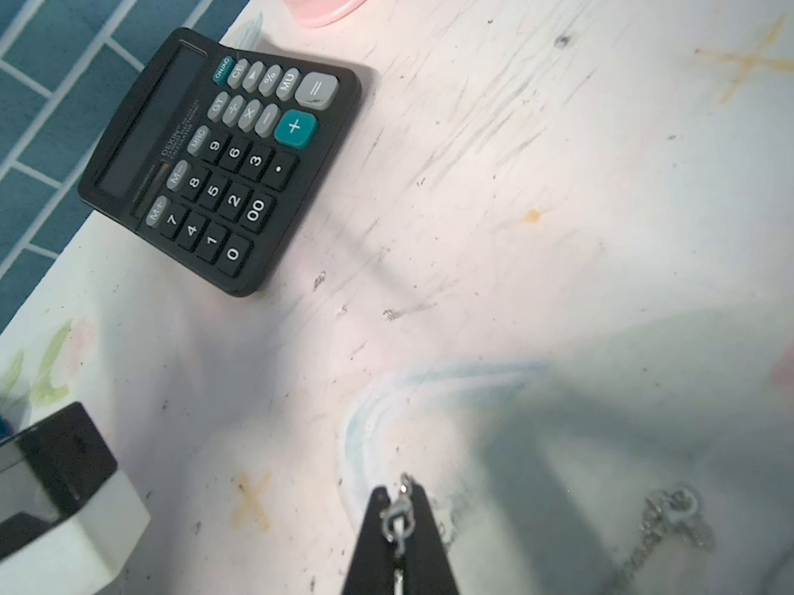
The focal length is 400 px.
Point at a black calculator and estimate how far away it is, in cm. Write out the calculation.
Location: (222, 136)
Endpoints: (161, 250), (265, 54)
Span in the image = sqrt((265 - 161)^2 + (250 - 54)^2) = 222 px
True span ≈ 11.4 cm
Distance = focal length * true span / span in the image = 400 * 11.4 / 222 = 20.5 cm
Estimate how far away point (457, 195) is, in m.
0.16
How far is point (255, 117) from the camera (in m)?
0.21
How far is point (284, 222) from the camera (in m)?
0.18
